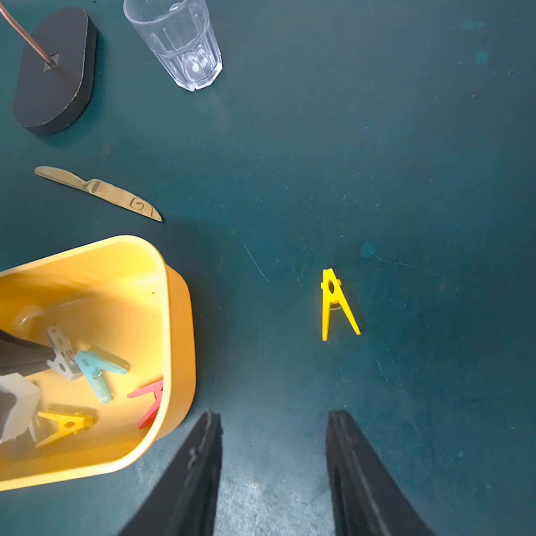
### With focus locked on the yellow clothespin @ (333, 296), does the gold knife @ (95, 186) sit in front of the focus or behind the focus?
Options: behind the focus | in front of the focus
behind the focus

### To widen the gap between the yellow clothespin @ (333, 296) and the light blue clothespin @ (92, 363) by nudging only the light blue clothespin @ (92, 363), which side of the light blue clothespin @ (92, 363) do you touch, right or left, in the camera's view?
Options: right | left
right

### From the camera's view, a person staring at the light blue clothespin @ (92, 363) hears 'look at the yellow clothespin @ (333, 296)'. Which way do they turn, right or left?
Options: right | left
right

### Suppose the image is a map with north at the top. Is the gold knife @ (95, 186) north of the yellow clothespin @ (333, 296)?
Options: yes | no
yes

